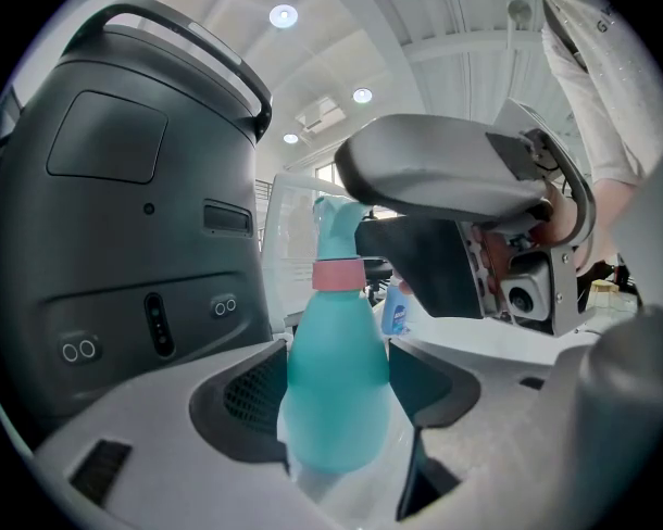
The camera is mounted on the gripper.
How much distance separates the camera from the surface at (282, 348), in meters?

Roughly 0.081 meters.

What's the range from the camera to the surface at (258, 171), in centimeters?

That's 461.5 centimeters.

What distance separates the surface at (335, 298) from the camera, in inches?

Depth: 3.1 inches.

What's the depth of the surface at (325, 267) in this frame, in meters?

0.081 meters or so.

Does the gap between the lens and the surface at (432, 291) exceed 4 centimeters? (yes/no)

Yes.

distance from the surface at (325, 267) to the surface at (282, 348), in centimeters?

Somewhere around 4.9 centimeters.

